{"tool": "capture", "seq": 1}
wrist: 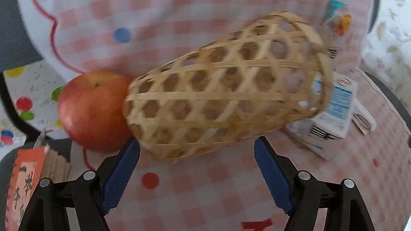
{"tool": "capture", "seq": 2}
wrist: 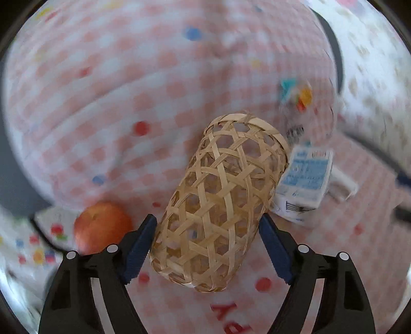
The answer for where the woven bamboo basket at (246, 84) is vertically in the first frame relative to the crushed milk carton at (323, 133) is up.
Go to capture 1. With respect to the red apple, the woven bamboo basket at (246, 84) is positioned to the right in the frame.
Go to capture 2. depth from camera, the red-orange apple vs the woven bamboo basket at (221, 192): farther
